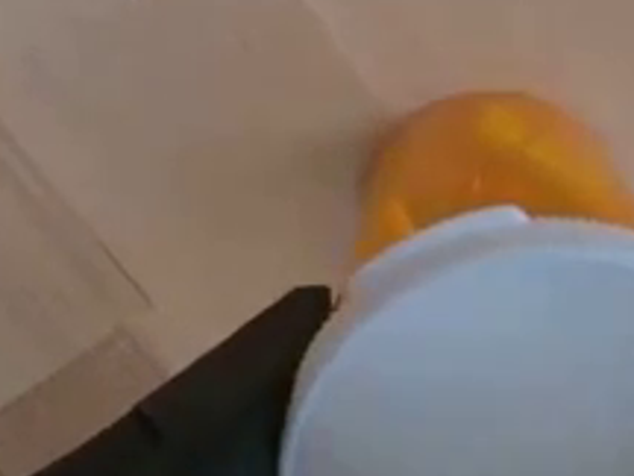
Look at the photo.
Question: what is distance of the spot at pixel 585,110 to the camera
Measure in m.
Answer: 0.132 m.

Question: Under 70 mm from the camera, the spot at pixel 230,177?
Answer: Nope.

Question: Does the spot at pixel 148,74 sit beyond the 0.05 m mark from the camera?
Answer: Yep.

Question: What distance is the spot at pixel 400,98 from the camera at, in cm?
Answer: 13.4 cm.

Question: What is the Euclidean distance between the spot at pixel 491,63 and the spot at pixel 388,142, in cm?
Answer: 1.9 cm.

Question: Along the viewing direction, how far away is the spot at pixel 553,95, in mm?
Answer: 132 mm.

